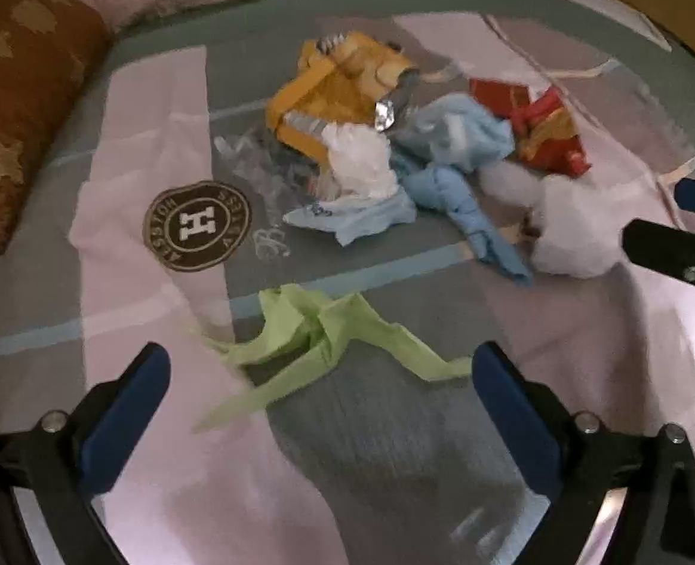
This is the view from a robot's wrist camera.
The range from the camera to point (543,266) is 217 mm.
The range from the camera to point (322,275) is 229 mm.
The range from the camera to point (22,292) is 208 mm.
